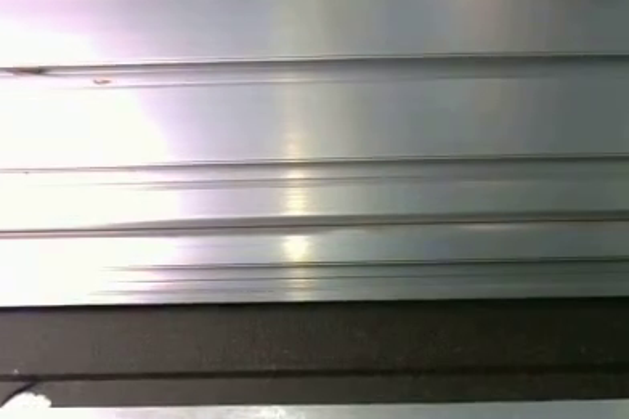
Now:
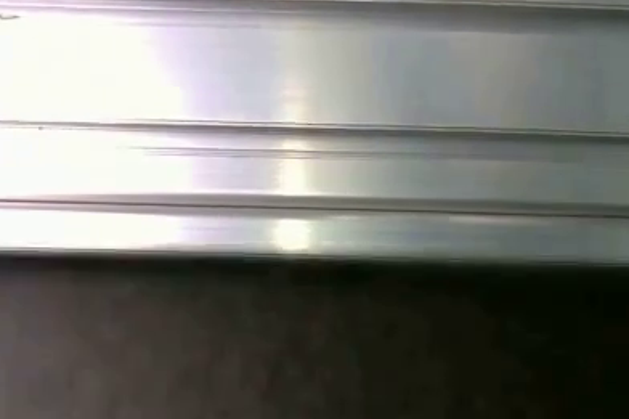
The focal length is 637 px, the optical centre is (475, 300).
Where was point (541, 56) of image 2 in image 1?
[529, 95]
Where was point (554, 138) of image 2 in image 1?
[542, 159]
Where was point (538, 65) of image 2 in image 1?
[527, 101]
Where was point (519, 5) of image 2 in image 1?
[509, 54]
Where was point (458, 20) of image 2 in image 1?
[461, 68]
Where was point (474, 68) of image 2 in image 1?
[476, 106]
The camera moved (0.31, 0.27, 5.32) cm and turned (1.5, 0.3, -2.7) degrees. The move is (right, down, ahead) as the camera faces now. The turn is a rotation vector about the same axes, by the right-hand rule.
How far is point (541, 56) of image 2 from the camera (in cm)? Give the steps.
In image 1: (529, 95)
Lens distortion: small
With the camera's turn undone = (529, 95) rotated by (-1.5, -0.3, 2.7) degrees = (534, 116)
Shift in y = 116 - 56 = 60 px
Pixels from centre = 116 - 300 = -184 px
Depth = (focal length × move down - pixels from centre × move ahead) / shift = (637 × 0.27 - (-184) × 5.32) / 60 = (171.99 - (-978.88)) / 60 = 1150.87 / 60 = 19.2 cm
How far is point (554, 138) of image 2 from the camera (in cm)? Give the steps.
In image 1: (542, 159)
Lens distortion: small
With the camera's turn undone = (542, 159) rotated by (-1.5, -0.3, 2.7) degrees = (544, 180)
Shift in y = 180 - 138 = 42 px
Pixels from centre = 180 - 300 = -120 px
Depth = (focal length × move down - pixels from centre × move ahead) / shift = (637 × 0.27 - (-120) × 5.32) / 42 = (171.99 - (-638.4)) / 42 = 810.39 / 42 = 19.3 cm
